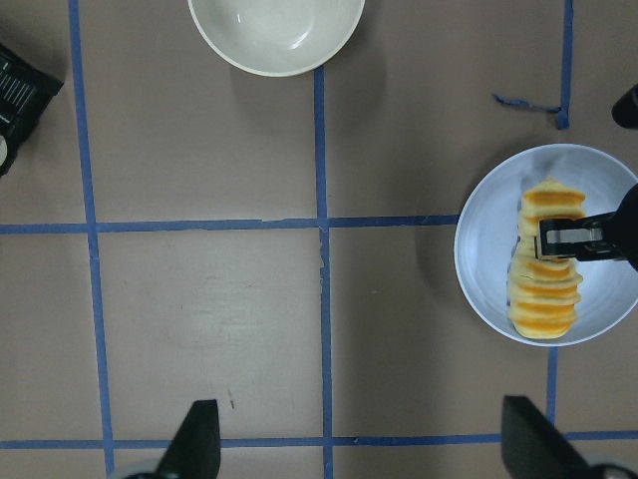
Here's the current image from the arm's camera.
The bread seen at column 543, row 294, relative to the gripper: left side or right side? My answer: right.
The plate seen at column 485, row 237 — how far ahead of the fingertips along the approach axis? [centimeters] Around 31.8 cm forward.
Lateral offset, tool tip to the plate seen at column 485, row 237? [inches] Roughly 6.0 in to the right.
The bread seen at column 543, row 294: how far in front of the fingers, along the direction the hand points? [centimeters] Roughly 27.5 cm ahead of the tips.
